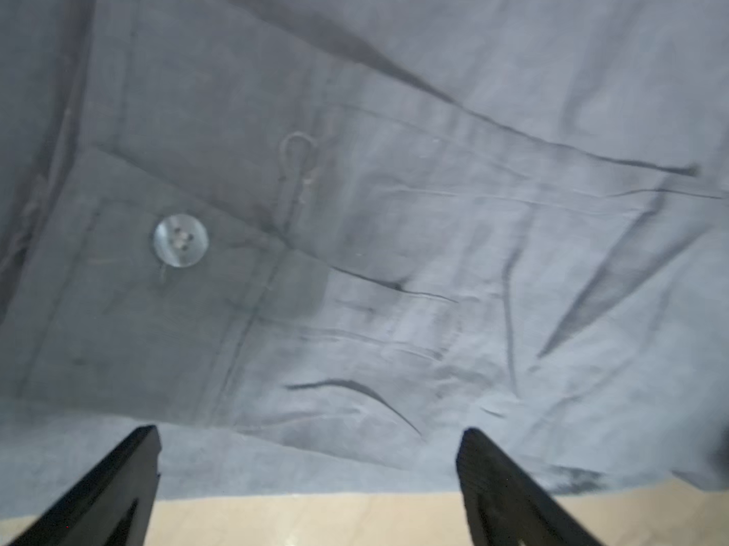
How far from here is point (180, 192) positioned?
0.248ft

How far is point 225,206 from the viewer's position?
0.087 meters

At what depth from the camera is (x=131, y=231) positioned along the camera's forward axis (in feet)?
0.238

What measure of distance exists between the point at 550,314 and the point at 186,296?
162mm

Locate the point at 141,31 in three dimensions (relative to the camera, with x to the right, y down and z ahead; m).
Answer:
(-0.047, -0.048, 0.063)

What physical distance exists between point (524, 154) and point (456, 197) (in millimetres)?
34

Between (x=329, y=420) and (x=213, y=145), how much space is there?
0.348ft

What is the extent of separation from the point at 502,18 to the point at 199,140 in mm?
111

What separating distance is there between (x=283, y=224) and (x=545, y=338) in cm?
14.2

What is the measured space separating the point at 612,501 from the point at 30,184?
40.8 centimetres

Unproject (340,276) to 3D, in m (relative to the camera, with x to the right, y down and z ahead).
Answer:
(-0.009, 0.001, 0.120)

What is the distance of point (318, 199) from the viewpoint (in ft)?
0.350

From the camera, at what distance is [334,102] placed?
0.100 metres

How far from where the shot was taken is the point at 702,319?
240mm

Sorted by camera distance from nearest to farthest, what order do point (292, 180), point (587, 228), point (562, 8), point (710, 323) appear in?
point (292, 180) < point (562, 8) < point (587, 228) < point (710, 323)

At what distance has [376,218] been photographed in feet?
0.408

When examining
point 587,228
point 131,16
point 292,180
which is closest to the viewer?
point 131,16

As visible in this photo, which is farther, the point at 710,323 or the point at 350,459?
the point at 710,323

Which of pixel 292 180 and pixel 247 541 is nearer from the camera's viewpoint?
pixel 292 180

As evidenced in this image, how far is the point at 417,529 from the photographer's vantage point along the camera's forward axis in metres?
0.213

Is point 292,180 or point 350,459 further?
point 350,459

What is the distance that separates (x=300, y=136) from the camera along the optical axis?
96 mm

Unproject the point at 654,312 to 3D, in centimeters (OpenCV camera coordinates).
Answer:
(15.2, 1.9, 21.5)
